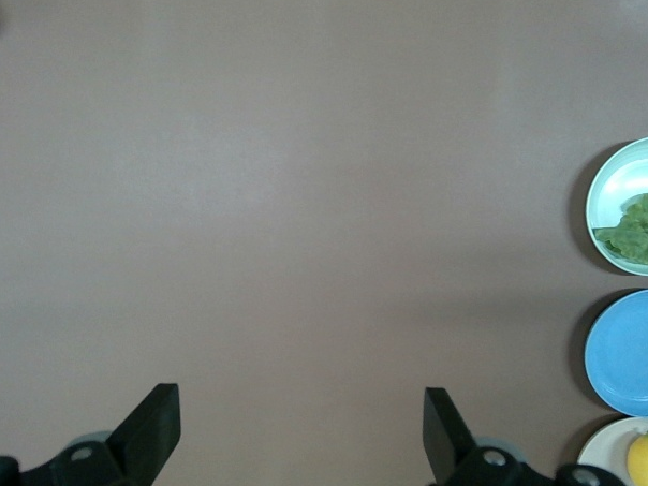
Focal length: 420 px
Checking: how far is the surface at x=380, y=315 from my camera right now? Tell me briefly.
The depth is 64 cm.
Measure the surface at x=325, y=209 to the surface at x=45, y=202, straight line. Tell me briefly.
Somewhere around 44 cm.
Compute the depth of the surface at x=329, y=467 in camera coordinates. Tell me briefly.
66 cm, roughly.
What's the camera depth reading for the surface at x=624, y=392? Tell me briefly.
That's 62 cm.
Distance of the surface at x=45, y=202 from the lens? Tell me briefly.
Its depth is about 65 cm.
What is the depth value of the surface at x=325, y=209? Tell me briefly.
63 cm or so.
How far is the surface at x=240, y=84 from where the picture was taken? Tell me briefly.
Roughly 62 cm from the viewpoint.
Measure the straight-line distance from the surface at x=329, y=467 to the surface at x=380, y=315. Tell me briefly.
About 26 cm apart.
